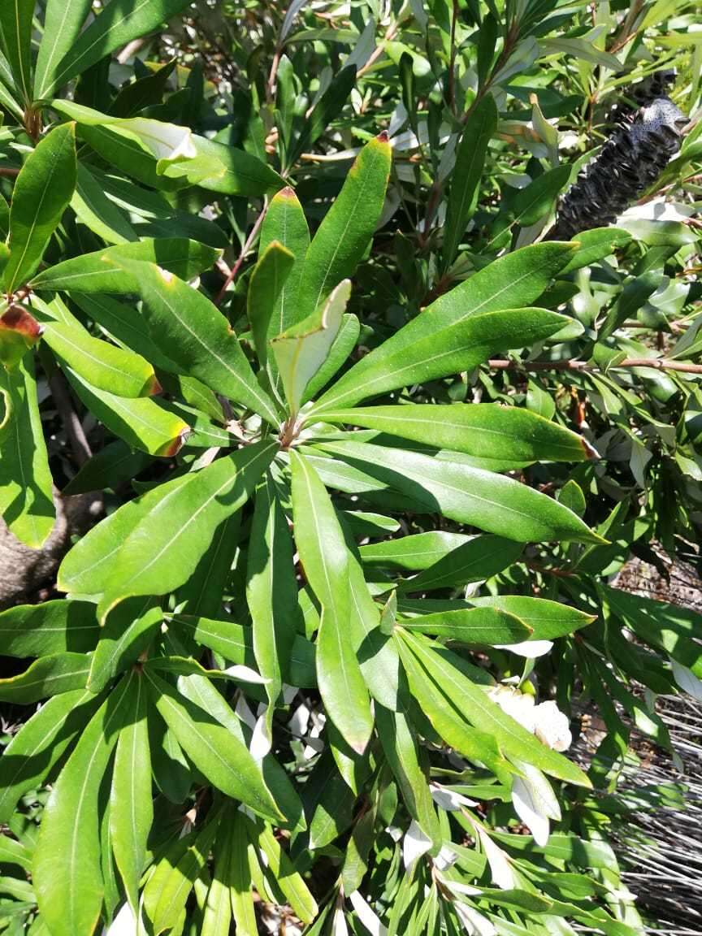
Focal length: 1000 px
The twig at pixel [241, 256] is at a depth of 57.5 centimeters.
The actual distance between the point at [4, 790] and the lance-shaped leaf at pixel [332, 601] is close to 17.4 centimeters.
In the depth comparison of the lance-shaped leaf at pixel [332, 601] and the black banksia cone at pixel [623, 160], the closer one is the lance-shaped leaf.
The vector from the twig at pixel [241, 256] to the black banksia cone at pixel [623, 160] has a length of 21.6 centimeters.
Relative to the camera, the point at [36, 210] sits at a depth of 39.3 centimeters.
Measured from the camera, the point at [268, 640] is 41.1 centimeters away.
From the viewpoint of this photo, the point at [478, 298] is 42.4 centimeters away.
